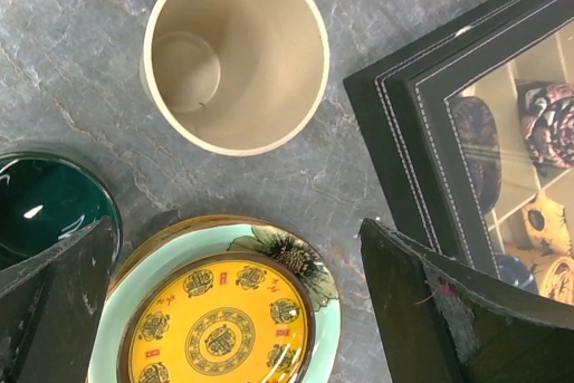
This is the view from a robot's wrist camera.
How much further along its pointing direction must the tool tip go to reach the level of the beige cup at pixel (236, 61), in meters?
Around 0.164 meters forward.

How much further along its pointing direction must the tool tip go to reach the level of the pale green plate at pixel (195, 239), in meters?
Around 0.077 meters forward.

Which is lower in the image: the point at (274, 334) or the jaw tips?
In the image, the point at (274, 334) appears lower than the jaw tips.

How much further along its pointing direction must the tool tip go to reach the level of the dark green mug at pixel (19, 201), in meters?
Around 0.085 meters forward.

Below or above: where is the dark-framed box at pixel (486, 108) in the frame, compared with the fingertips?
The dark-framed box at pixel (486, 108) appears above the fingertips in the frame.

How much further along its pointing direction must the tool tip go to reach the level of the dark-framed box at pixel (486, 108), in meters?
Around 0.161 meters forward.

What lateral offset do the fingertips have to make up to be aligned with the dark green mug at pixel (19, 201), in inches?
Roughly 5.6 inches left.

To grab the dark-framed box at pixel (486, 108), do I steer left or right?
Right for the dark-framed box at pixel (486, 108).

